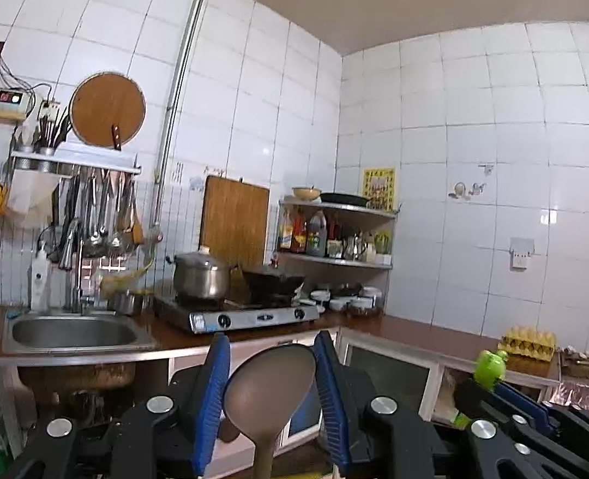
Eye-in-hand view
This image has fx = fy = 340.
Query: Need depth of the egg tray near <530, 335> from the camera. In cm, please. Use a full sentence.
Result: The egg tray near <530, 335> appears at a camera distance of 127.9cm.
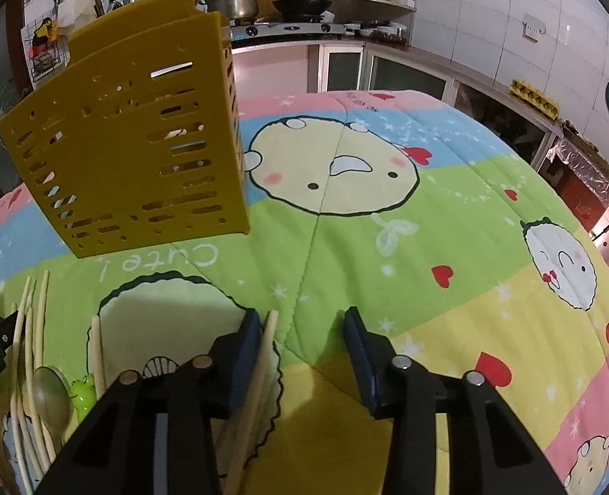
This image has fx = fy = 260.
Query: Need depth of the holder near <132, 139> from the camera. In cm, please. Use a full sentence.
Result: The holder near <132, 139> appears at a camera distance of 9.9cm.
